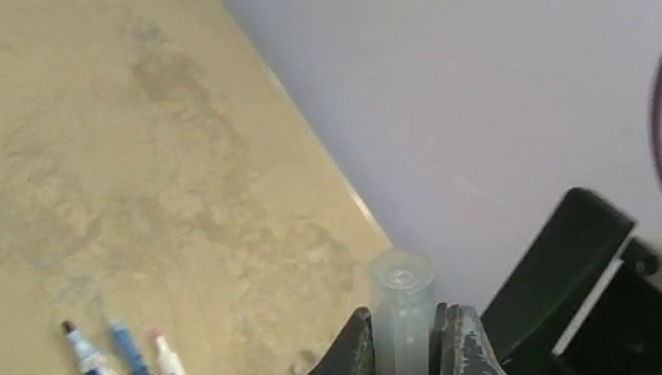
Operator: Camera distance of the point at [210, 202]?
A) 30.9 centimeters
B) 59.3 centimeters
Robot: B
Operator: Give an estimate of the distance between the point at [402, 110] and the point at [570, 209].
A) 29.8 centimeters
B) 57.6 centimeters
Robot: B
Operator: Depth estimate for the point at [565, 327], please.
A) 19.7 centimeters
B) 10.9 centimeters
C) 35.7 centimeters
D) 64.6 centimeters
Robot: A
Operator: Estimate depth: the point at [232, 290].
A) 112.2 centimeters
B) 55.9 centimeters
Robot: B
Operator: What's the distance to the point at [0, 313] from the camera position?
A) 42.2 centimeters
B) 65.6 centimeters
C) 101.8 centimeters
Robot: A
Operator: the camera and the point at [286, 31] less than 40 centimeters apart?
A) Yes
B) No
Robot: B
